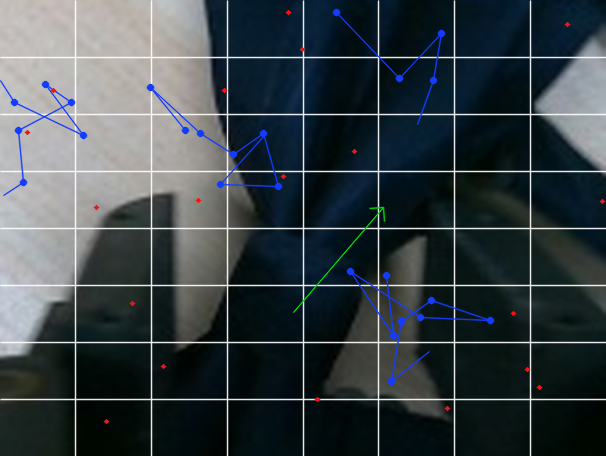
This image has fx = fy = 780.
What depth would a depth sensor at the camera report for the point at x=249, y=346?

Roughly 9.8 centimetres

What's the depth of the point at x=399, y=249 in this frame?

Roughly 10.1 centimetres

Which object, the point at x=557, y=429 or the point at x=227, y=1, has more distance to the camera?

The point at x=227, y=1

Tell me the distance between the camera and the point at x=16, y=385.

Roughly 6.6 centimetres

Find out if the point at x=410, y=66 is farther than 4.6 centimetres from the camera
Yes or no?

Yes

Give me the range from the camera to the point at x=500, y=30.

Roughly 9.5 centimetres

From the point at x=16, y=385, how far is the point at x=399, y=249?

Roughly 5.2 centimetres

